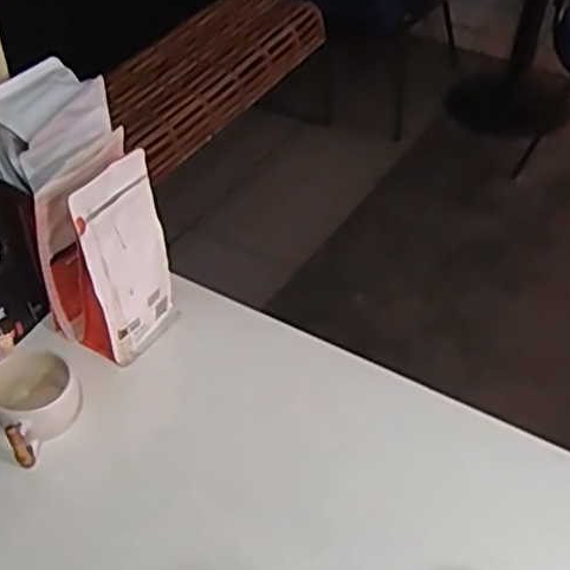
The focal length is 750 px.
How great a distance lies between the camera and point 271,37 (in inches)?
82.39

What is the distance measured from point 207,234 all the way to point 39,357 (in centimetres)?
134.7

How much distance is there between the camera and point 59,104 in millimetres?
646

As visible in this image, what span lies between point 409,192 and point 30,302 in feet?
5.21

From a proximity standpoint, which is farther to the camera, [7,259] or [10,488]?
[7,259]

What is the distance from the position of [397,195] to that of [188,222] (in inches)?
24.03

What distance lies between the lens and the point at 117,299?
68.1 centimetres

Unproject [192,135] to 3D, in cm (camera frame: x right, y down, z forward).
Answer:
(-22.9, -35.6, 186.0)

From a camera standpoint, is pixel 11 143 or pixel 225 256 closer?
pixel 11 143

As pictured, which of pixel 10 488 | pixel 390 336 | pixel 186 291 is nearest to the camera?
pixel 10 488

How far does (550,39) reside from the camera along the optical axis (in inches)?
89.19

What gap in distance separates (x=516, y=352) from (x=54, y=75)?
5.001 ft

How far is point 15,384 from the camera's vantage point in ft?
2.14

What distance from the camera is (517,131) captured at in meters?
2.23

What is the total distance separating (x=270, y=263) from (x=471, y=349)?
60.1cm

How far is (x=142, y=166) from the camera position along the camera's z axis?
0.65 metres

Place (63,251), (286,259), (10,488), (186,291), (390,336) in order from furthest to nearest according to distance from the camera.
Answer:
(286,259), (390,336), (186,291), (63,251), (10,488)

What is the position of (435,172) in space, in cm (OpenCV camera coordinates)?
(41.5, -30.8, 220.6)

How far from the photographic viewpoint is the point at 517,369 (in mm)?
1906

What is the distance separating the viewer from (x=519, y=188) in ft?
7.11

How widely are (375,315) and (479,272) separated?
311 millimetres

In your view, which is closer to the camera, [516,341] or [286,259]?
[516,341]

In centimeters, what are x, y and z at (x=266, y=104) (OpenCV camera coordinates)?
(-6.2, -52.3, 230.0)
